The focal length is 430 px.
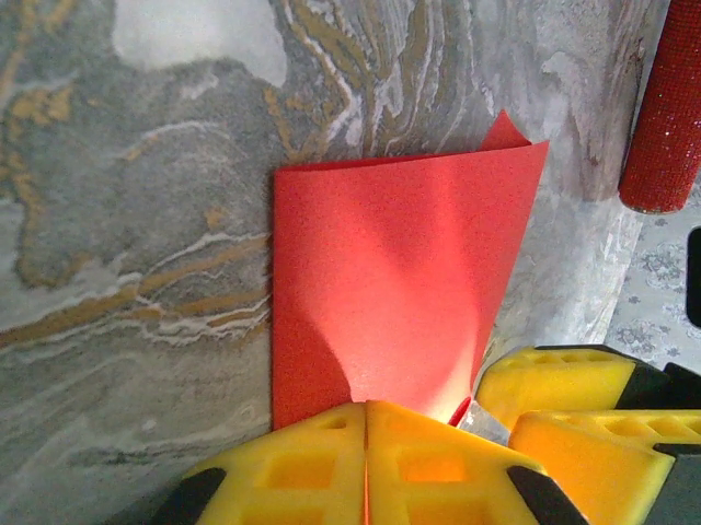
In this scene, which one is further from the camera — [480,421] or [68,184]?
[480,421]

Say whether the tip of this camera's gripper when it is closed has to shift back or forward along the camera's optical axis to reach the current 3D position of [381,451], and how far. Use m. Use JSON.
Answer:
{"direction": "back", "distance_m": 0.025}

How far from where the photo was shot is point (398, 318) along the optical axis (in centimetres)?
9.5

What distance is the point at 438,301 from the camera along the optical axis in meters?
0.109

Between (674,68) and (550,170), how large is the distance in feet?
0.461

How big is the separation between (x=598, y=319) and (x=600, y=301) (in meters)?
0.042

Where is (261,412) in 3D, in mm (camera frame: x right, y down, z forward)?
(-16, 26, 73)

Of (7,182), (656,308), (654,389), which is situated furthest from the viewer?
(656,308)

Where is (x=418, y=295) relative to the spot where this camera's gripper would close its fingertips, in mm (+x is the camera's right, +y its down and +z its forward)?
(13, -27, 6)

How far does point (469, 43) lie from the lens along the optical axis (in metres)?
0.090

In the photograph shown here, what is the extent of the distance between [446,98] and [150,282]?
0.224 ft

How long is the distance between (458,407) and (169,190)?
0.438ft

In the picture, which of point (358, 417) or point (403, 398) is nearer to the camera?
point (358, 417)

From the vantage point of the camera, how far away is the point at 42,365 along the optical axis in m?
0.044

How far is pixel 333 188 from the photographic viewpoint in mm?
66

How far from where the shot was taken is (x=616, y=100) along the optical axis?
211 millimetres

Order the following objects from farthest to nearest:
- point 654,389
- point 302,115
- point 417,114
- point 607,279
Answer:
1. point 607,279
2. point 654,389
3. point 417,114
4. point 302,115

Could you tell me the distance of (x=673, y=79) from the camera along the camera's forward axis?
232mm

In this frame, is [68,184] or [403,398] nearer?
[68,184]

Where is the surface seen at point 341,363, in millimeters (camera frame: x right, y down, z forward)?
(-3, 19, 83)

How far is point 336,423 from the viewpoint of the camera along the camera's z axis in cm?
7.9

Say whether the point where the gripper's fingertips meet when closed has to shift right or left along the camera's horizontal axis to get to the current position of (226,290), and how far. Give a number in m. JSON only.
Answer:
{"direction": "left", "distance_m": 0.019}

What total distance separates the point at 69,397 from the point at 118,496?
0.059 feet

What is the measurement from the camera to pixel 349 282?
0.077 m

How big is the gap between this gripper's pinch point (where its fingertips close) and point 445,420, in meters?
0.062

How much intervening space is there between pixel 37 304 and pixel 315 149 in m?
0.040

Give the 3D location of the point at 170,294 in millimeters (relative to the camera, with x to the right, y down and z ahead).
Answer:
(-23, 4, 53)
